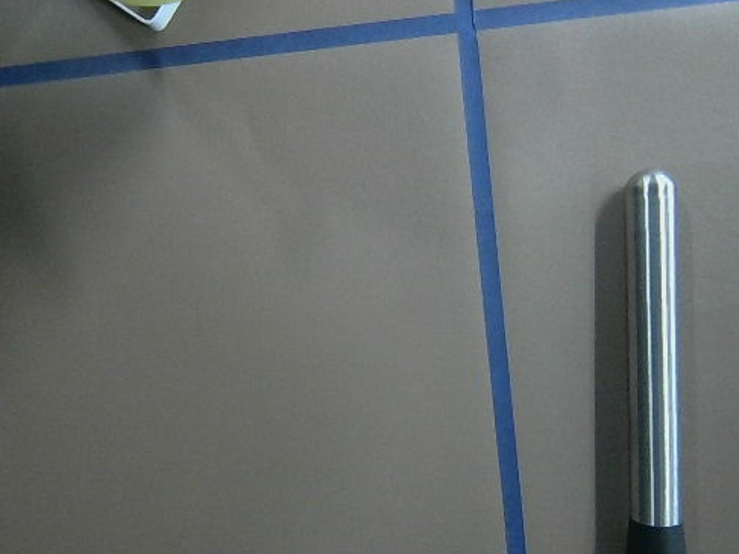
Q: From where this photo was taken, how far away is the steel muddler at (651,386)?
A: About 0.34 meters
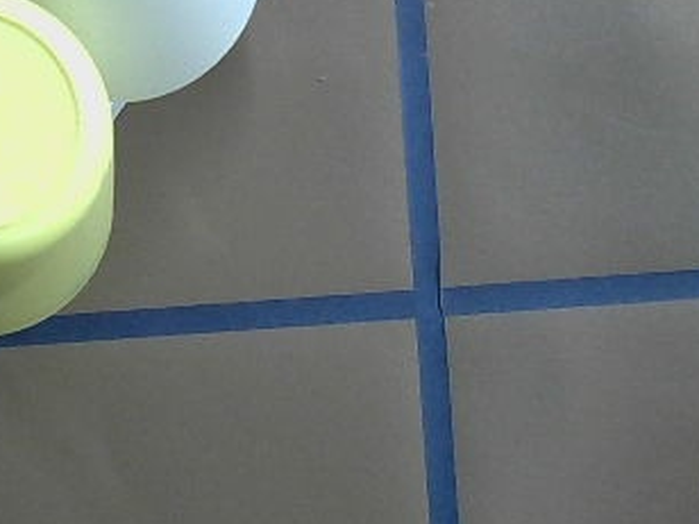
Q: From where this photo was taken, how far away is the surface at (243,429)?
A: About 0.35 meters
